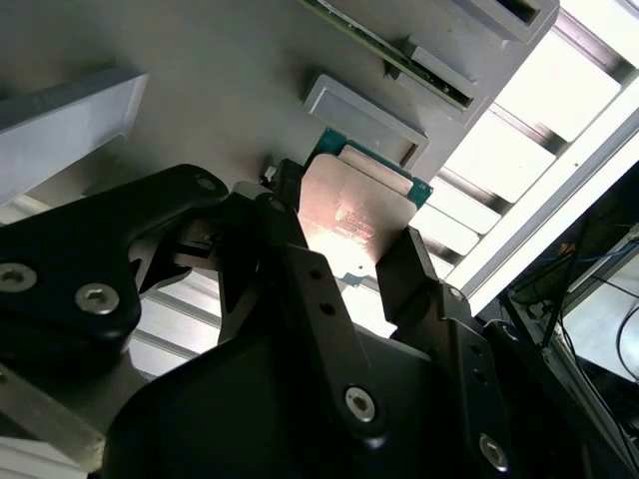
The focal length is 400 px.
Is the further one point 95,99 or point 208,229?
point 95,99

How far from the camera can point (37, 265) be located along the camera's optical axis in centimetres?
6.4

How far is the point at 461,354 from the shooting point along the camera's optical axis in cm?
8.7

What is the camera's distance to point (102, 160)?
200 mm

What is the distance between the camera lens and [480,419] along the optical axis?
2.82 inches

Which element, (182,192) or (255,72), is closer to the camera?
(182,192)

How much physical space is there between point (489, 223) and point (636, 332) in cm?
135.3

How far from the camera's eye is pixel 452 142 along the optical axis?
0.19m

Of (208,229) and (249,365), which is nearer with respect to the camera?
(249,365)

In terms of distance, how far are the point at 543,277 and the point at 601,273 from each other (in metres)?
0.14

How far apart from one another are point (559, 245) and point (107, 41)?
4.303 ft

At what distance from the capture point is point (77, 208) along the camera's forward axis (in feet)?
0.26

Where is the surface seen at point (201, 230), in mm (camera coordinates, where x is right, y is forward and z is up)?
(-30, 103, 2)

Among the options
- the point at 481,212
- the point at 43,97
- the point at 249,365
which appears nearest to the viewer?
the point at 249,365

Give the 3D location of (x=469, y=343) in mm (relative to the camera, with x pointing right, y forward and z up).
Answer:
(36, 93, -25)

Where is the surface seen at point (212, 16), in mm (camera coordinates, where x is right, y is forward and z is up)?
(-44, 165, 93)

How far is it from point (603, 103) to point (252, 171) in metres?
0.17

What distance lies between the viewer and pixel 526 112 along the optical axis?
0.19 metres

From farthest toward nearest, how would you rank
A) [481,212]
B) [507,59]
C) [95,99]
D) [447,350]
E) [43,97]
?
[481,212] > [507,59] > [95,99] > [43,97] > [447,350]

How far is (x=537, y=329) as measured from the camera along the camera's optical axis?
1197 millimetres

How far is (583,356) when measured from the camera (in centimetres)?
126.5

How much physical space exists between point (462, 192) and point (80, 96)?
180mm

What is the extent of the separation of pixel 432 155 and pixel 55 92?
0.16 m
